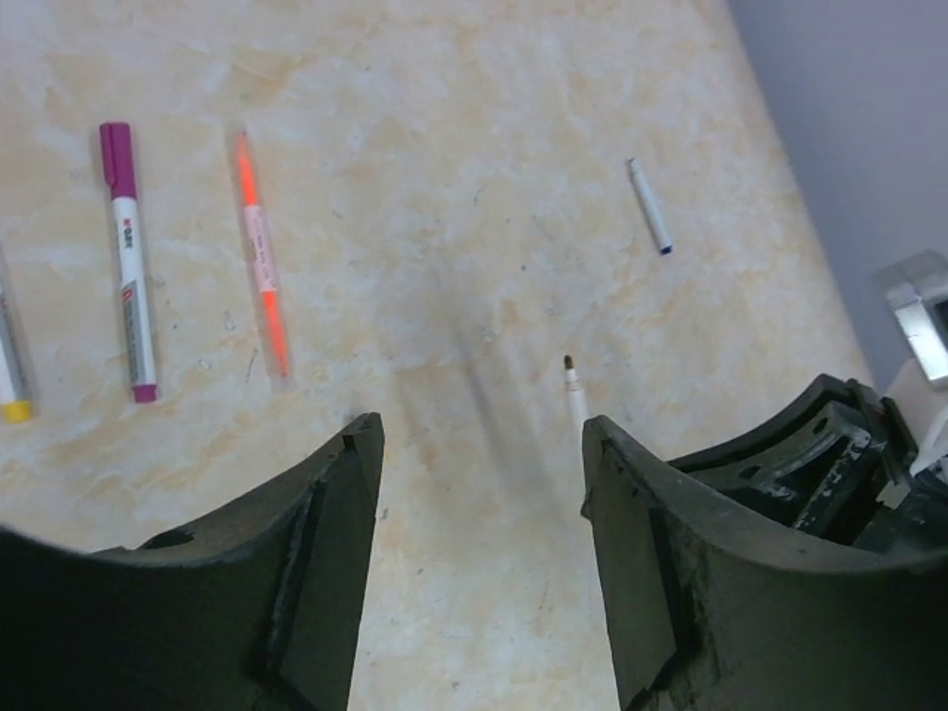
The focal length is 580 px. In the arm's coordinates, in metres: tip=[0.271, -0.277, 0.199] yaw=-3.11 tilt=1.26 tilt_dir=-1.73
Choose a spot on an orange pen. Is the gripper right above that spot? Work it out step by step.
Orange pen: at (264, 270)
Spot straight below the gripper: (314, 493)
Offset right in the picture ≈ -0.042 m
Offset up in the picture ≈ 0.111 m
Picture right, in the arm's axes = (cos(yaw), sin(yaw)) = (cos(-3.11), sin(-3.11)) = (-1.000, -0.032)
Picture up, in the arm's axes = (-sin(yaw), cos(yaw)) = (0.032, -1.000)
Move = offset right × picture right + offset up × picture up = -0.042 × (-1.000, -0.032) + 0.111 × (0.032, -1.000) = (0.046, -0.110) m
Goal = tip + move = (0.271, -0.277) + (0.046, -0.110) = (0.317, -0.387) m
Length of the move = √(0.046² + (-0.110)²) = 0.119 m
Lined up (within 0.02 m)? 0.119 ≥ 0.02, so no
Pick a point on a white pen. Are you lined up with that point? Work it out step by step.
White pen: at (113, 134)
Spot straight below the gripper: (314, 493)
Offset right in the picture ≈ -0.120 m
Offset up in the picture ≈ 0.163 m
Picture right, in the arm's axes = (cos(yaw), sin(yaw)) = (cos(-3.11), sin(-3.11)) = (-1.000, -0.032)
Picture up, in the arm's axes = (-sin(yaw), cos(yaw)) = (0.032, -1.000)
Move = offset right × picture right + offset up × picture up = -0.120 × (-1.000, -0.032) + 0.163 × (0.032, -1.000) = (0.125, -0.159) m
Goal = tip + move = (0.271, -0.277) + (0.125, -0.159) = (0.396, -0.436) m
Length of the move = √(0.125² + (-0.159)²) = 0.202 m
Lined up (within 0.02 m)? 0.202 ≥ 0.02, so no
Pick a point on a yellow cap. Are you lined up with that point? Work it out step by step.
Yellow cap: at (18, 411)
Spot straight below the gripper: (314, 493)
Offset right in the picture ≈ -0.129 m
Offset up in the picture ≈ 0.025 m
Picture right, in the arm's axes = (cos(yaw), sin(yaw)) = (cos(-3.11), sin(-3.11)) = (-1.000, -0.032)
Picture up, in the arm's axes = (-sin(yaw), cos(yaw)) = (0.032, -1.000)
Move = offset right × picture right + offset up × picture up = -0.129 × (-1.000, -0.032) + 0.025 × (0.032, -1.000) = (0.130, -0.021) m
Goal = tip + move = (0.271, -0.277) + (0.130, -0.021) = (0.401, -0.298) m
Length of the move = √(0.130² + (-0.021)²) = 0.132 m
Lined up (within 0.02 m)? 0.132 ≥ 0.02, so no
